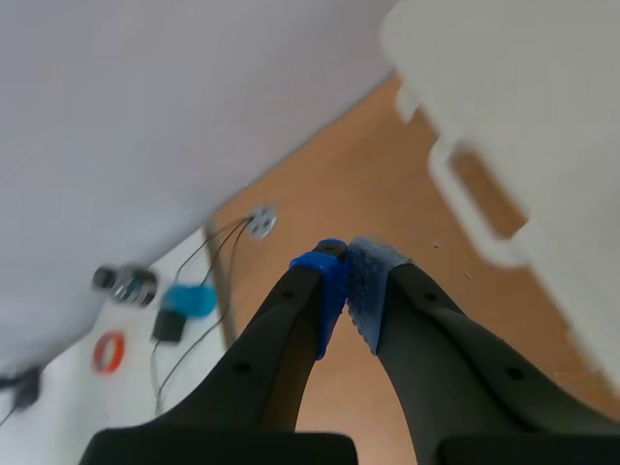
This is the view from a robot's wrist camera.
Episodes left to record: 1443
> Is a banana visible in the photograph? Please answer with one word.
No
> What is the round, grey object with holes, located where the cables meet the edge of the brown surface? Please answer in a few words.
A power socket or outlet
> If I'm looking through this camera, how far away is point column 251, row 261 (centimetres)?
~73.5 cm.
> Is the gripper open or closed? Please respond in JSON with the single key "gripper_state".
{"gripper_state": "closed"}
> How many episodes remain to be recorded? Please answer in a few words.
1443 episodes
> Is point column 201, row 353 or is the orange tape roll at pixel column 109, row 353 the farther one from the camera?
The orange tape roll at pixel column 109, row 353.
